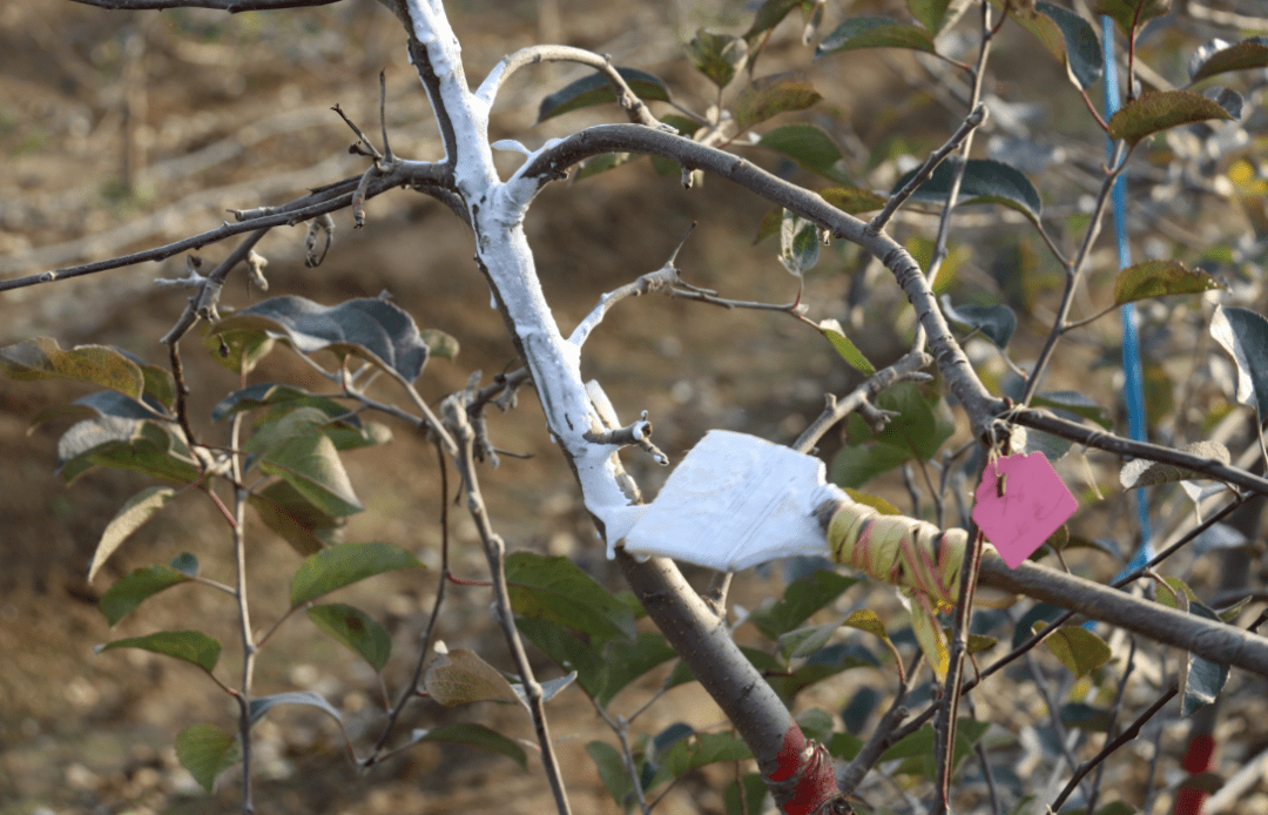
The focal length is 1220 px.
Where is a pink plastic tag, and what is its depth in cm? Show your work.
Pixel: (1020, 505)
Edges: (1004, 561), (1037, 452)
Apparent size = sqrt((1037 - 1004)^2 + (561 - 452)^2) = 114 px
Actual size: about 5.0 cm
Depth = focal length * actual size / apparent size = 1220 * 5.0 / 114 = 53.5 cm
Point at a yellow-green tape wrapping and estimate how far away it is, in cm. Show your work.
Pixel: (904, 564)
Edges: (844, 499), (948, 660)
Apparent size = sqrt((948 - 844)^2 + (660 - 499)^2) = 192 px
Actual size: about 9.0 cm
Depth = focal length * actual size / apparent size = 1220 * 9.0 / 192 = 57.2 cm
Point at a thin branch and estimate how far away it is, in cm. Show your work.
Pixel: (794, 204)
Edges: (588, 128), (999, 402)
Apparent size = sqrt((999 - 588)^2 + (402 - 128)^2) = 494 px
Actual size: about 26.2 cm
Depth = focal length * actual size / apparent size = 1220 * 26.2 / 494 = 64.7 cm
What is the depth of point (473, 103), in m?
0.762
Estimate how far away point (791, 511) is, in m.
0.614
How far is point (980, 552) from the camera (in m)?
0.544
